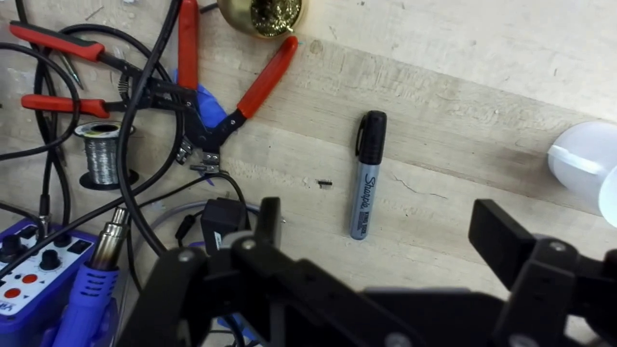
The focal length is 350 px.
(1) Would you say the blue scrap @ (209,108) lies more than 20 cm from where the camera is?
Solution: yes
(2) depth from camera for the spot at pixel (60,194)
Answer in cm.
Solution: 41.4
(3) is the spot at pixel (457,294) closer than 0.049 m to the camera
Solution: no
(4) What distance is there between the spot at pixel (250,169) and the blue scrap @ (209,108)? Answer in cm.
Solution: 7.6
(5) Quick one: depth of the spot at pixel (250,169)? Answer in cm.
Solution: 38.1
